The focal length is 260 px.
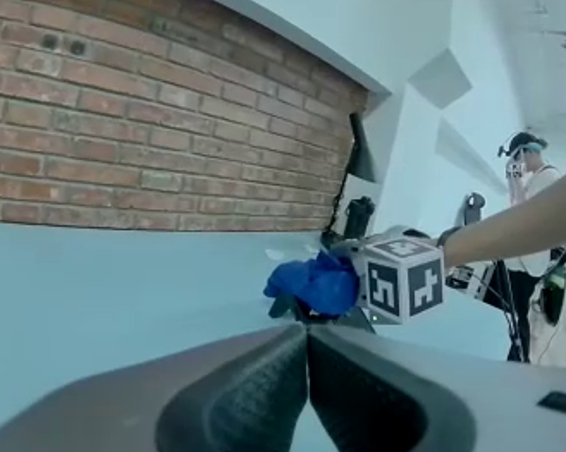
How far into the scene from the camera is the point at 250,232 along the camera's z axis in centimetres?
91.2

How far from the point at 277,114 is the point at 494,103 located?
2703 millimetres

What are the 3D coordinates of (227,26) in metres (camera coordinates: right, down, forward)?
(-0.174, -0.572, 0.623)

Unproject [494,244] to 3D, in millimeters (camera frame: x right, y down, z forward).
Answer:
(259, 30, 263)

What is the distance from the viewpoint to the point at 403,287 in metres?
0.231

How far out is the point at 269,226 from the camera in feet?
3.175

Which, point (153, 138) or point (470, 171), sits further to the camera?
point (470, 171)

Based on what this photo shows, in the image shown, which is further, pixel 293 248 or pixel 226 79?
pixel 293 248

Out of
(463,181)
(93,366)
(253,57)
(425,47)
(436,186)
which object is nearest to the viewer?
(93,366)

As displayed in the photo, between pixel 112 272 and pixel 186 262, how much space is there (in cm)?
16.8

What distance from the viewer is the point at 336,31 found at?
2.195 feet

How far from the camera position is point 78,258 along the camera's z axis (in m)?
0.475

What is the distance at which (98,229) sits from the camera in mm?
630

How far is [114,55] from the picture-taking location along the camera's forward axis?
50.4cm

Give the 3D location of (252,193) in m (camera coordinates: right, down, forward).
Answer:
(-0.106, -0.110, 0.877)

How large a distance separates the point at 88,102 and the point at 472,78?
1553 mm

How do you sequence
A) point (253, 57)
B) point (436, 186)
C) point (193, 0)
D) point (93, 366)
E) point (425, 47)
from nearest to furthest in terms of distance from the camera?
point (93, 366)
point (193, 0)
point (253, 57)
point (425, 47)
point (436, 186)

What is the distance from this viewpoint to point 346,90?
963mm

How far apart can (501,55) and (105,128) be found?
3.590m

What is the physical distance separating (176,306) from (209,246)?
0.975 ft

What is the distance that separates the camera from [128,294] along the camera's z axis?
0.426 meters

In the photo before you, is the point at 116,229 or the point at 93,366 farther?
the point at 116,229

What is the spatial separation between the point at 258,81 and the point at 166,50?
296 millimetres
